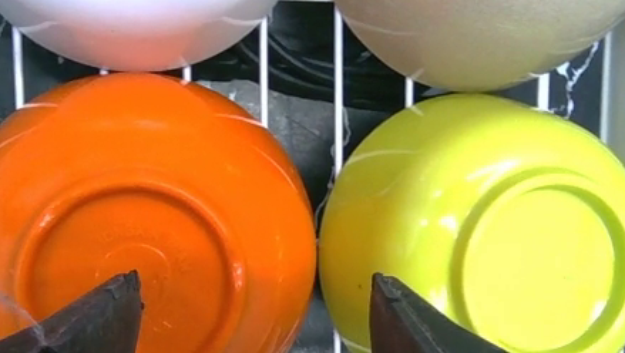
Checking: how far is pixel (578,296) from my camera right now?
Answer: Pixel (578,296) sits 0.180 metres from the camera.
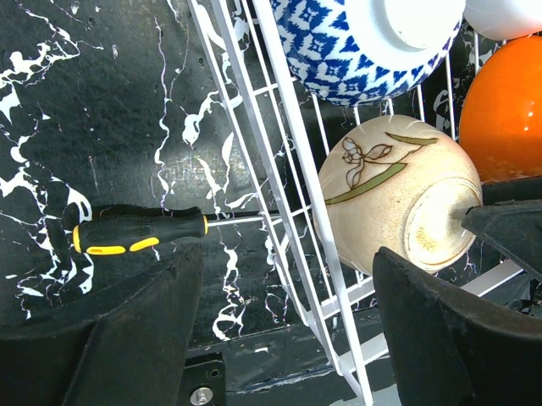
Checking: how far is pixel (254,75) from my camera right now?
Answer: Pixel (254,75) sits 0.256 metres from the camera.
